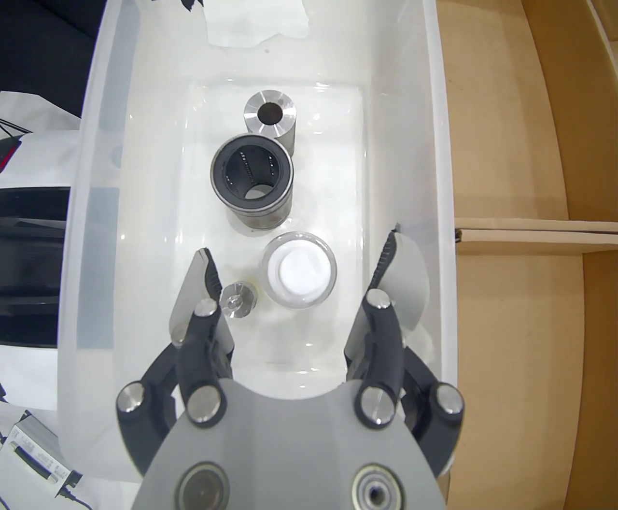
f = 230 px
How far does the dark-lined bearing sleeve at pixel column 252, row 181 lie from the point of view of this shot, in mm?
Approximately 198 millimeters.

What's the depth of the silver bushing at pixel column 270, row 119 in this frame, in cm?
Its depth is about 17.0 centimeters.

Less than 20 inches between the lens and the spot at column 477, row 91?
Yes

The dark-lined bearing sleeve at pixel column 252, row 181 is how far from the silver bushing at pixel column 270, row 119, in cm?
My estimate is 5.2 centimeters.

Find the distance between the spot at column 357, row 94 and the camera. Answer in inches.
I'd estimate 8.7 inches.

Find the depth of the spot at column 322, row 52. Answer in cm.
About 18.8 centimeters.

